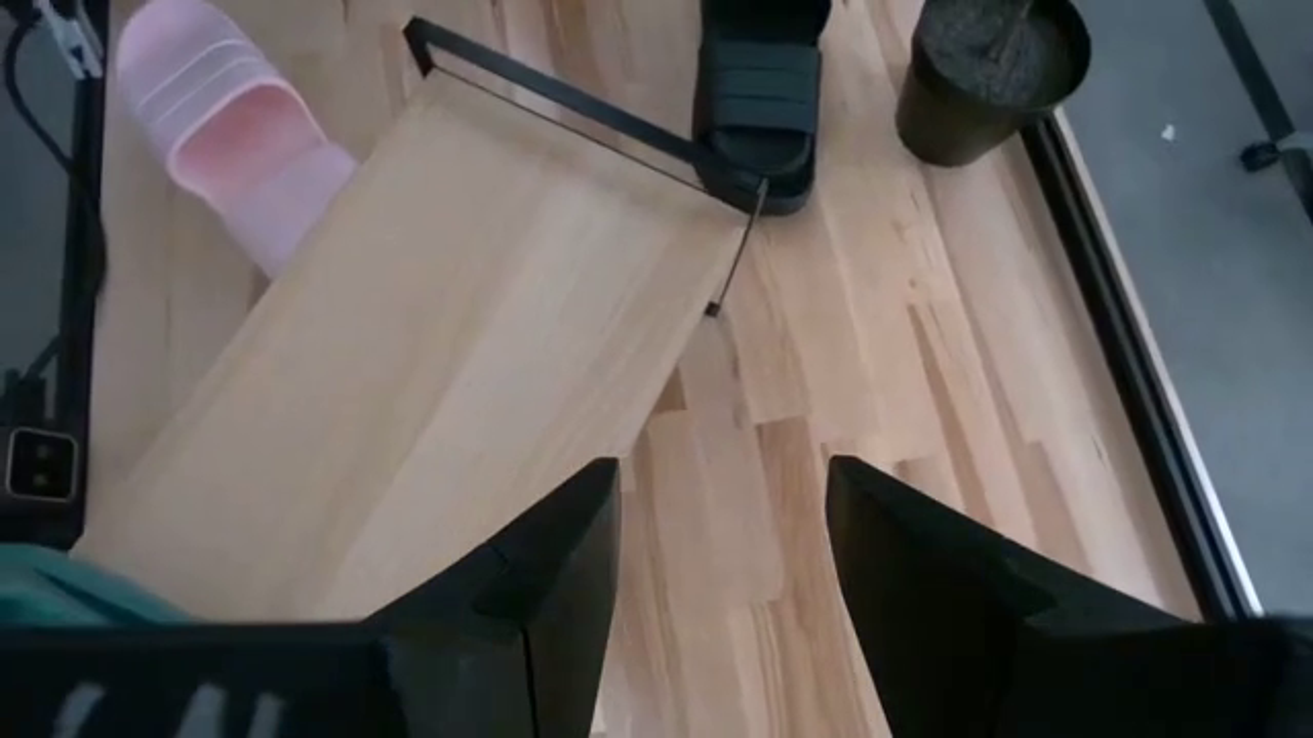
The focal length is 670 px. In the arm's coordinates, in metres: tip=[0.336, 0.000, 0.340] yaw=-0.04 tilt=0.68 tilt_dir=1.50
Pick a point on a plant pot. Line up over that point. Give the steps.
Plant pot: pixel (969, 101)
Going straight down, the gripper lands at: (671, 563)
Error right in the image ≈ 0.197 m
Error up in the image ≈ 0.297 m
Image right, in the arm's axes = (cos(yaw), sin(yaw)) = (cos(-0.04), sin(-0.04)) = (0.999, -0.040)
Image up, in the arm's axes = (-sin(yaw), cos(yaw)) = (0.040, 0.999)
Move = error right × image right + error up × image up = 0.197 × (0.999, -0.040) + 0.297 × (0.040, 0.999) = (0.209, 0.289) m
Target = tip + move = (0.336, 0.000) + (0.209, 0.289) = (0.545, 0.289) m
Distance to move = √(0.209² + 0.289²) = 0.357 m
Lined up to begin with (within 0.02 m)? 0.357 ≥ 0.02, so no
